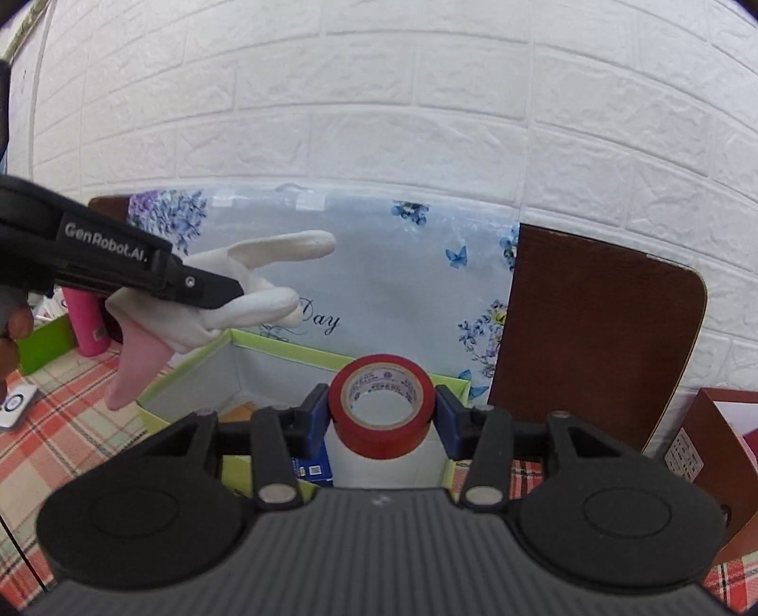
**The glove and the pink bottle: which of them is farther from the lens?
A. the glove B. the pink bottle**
B.

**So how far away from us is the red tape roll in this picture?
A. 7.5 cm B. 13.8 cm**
B.

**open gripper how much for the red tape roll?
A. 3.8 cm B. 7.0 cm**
A.

